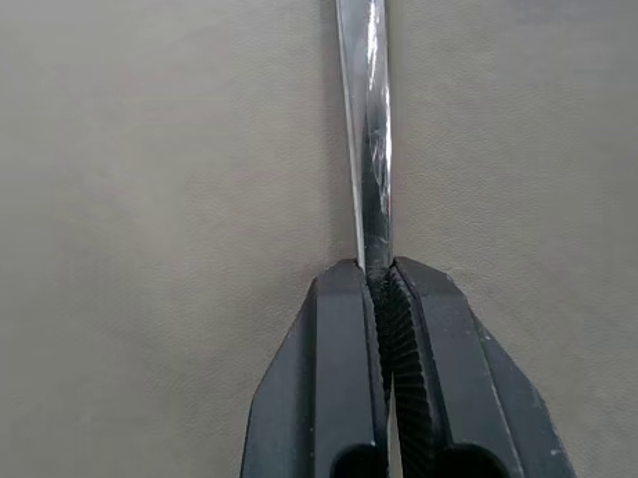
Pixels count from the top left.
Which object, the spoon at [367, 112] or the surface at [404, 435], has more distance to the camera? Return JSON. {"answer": "spoon at [367, 112]"}
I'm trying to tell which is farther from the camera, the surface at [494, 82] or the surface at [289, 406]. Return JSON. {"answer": "surface at [494, 82]"}
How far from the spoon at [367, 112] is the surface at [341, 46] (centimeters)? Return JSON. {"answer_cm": 1.5}
